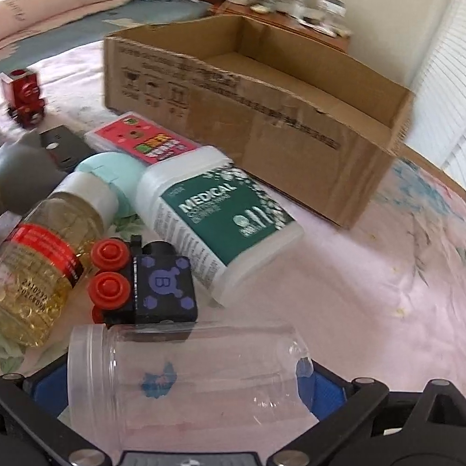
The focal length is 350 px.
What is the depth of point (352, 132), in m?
0.185
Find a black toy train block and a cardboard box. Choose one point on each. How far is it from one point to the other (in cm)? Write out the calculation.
Black toy train block: at (141, 285), depth ≈ 16.0 cm
Cardboard box: at (308, 120), depth ≈ 19.8 cm
Gap in the image plane ≈ 14.5 cm
Depth gap = 19.8 − 16.0 = 3.8 cm
Distance = √(gap in the image plane² + depth gap²) = √(14.5² + 3.8²) = 15.0 cm
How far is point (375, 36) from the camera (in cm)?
101.1
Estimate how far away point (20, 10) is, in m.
0.570
